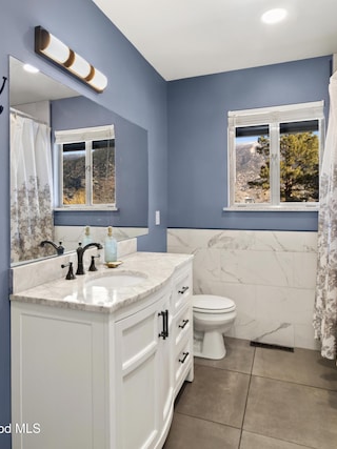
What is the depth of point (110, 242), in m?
1.979
